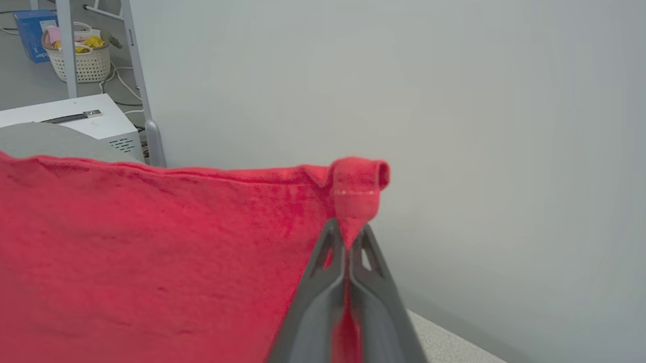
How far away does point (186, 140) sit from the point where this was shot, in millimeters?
Approximately 814 millimeters.
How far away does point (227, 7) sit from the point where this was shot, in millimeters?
Approximately 549 millimeters.
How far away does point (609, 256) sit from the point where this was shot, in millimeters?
Approximately 393 millimeters.
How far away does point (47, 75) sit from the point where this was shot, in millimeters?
Approximately 1488 millimeters.
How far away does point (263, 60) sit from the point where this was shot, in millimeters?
Approximately 560 millimeters.
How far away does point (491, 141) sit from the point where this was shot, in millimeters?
Approximately 412 millimeters.
